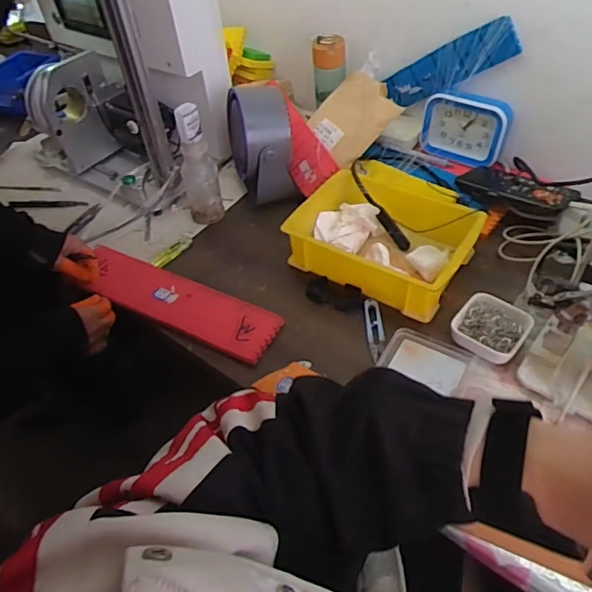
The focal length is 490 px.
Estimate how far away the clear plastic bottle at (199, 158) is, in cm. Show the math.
Edges: (185, 102), (209, 224)
Physical size ≈ 19.9 cm
Apparent size = √((209 − 185)² + (224 − 102)²) = 124 px
Depth = focal length × physical size ÷ apparent size = 490 × 19.9 ÷ 124 = 78.6 cm
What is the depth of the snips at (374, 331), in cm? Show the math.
Edges: (366, 299), (375, 364)
Physical size ≈ 8.8 cm
Apparent size = √((375 − 366)² + (364 − 299)²) = 66 px
Depth = focal length × physical size ÷ apparent size = 490 × 8.8 ÷ 66 = 65.3 cm
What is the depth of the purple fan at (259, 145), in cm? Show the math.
Edges: (252, 86), (270, 203)
Physical size ≈ 20.2 cm
Apparent size = √((270 − 252)² + (203 − 86)²) = 118 px
Depth = focal length × physical size ÷ apparent size = 490 × 20.2 ÷ 118 = 83.9 cm
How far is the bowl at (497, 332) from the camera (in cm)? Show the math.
Edges: (459, 309), (521, 345)
Physical size ≈ 9.2 cm
Apparent size = √((521 − 459)² + (345 − 309)²) = 72 px
Depth = focal length × physical size ÷ apparent size = 490 × 9.2 ÷ 72 = 62.6 cm
